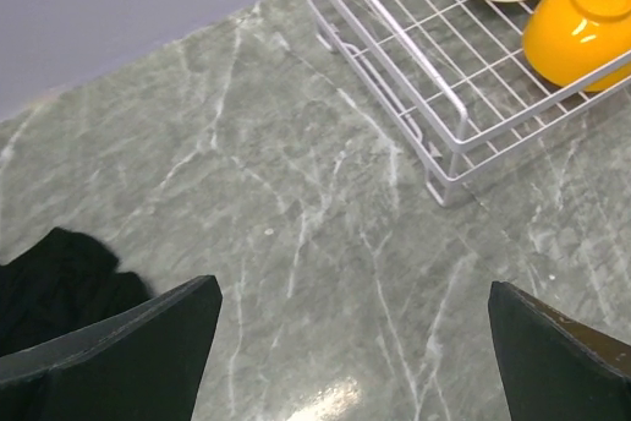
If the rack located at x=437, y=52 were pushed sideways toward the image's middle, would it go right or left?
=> Left
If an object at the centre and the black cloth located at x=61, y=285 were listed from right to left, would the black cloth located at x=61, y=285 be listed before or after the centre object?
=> After
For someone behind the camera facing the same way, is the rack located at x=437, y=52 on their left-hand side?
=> No
